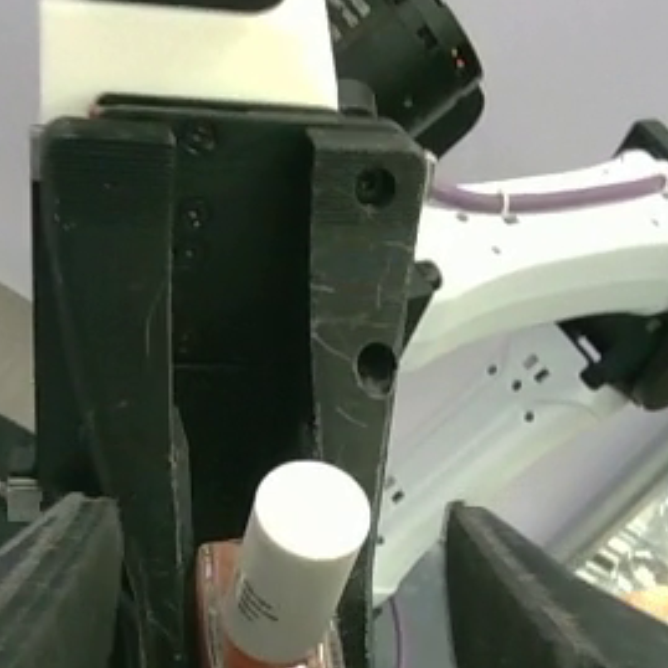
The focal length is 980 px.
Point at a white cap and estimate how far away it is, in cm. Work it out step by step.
Location: (306, 535)
Edges: (241, 548), (346, 576)
Apparent size = √((346 - 241)² + (576 - 548)²) = 109 px
Actual size ≈ 1.4 cm
Distance from the camera = focal length · actual size / apparent size = 980 · 1.4 / 109 = 12.6 cm
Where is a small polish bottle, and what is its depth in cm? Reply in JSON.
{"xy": [274, 584], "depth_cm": 12.7}
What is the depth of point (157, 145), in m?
0.17
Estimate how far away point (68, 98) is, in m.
0.18
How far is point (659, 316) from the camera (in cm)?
47.1
